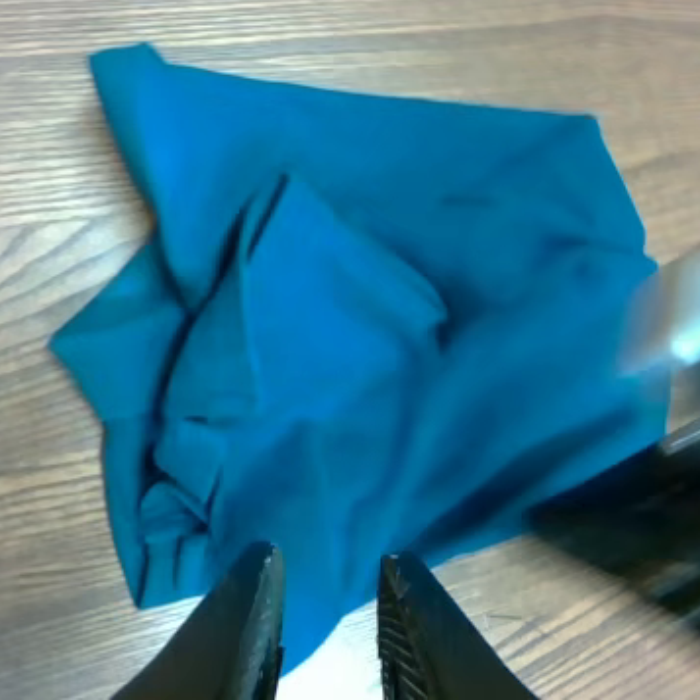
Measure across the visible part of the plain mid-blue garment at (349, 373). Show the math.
Real size ≈ 36.0 cm
Opposite edges: (57, 333), (663, 417)
Apparent size = √((663 − 57)² + (417 − 333)²) = 612 px
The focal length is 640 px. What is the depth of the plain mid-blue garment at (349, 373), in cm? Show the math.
Distance = focal length × real size ÷ apparent size = 640 × 36.0 ÷ 612 = 37.6 cm
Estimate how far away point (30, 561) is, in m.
0.322
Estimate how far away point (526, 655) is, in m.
0.400
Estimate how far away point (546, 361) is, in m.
0.387
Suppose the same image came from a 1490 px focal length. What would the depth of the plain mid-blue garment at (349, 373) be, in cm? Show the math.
Distance = focal length × real size ÷ apparent size = 1490 × 36.0 ÷ 612 = 87.6 cm
